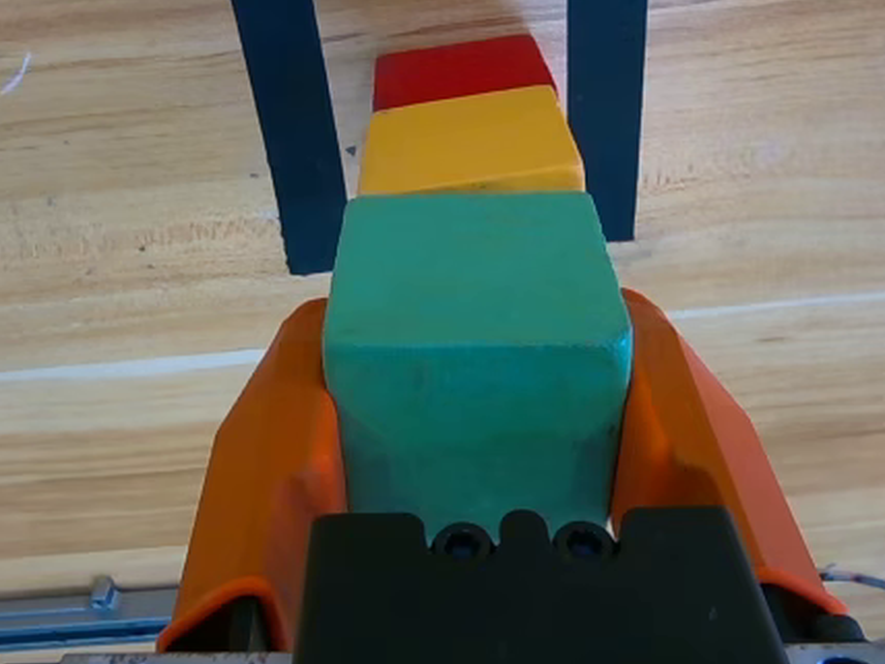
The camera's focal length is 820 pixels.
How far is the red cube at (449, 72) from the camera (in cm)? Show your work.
Real size ≈ 3.9 cm
Endpoints: (376, 82), (544, 60)
Apparent size = √((544 − 376)² + (82 − 60)²) = 169 px
Distance from the camera = focal length × real size / apparent size = 820 × 3.9 / 169 = 18.9 cm
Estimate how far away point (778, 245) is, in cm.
24.1
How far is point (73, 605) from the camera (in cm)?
32.2
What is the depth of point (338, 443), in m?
0.112
